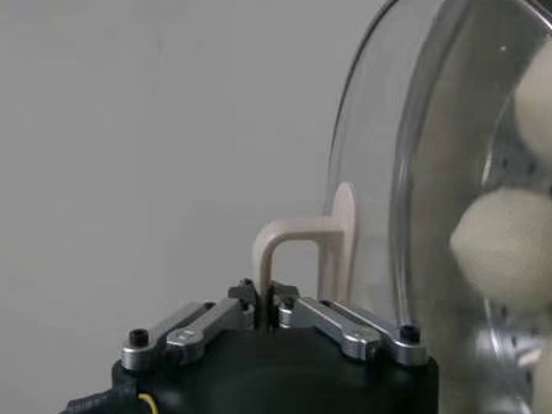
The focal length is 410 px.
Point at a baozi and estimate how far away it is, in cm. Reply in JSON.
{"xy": [507, 248], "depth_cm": 24.5}
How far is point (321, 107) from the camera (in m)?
0.499
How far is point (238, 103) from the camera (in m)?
0.503
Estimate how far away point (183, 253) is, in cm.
52.5
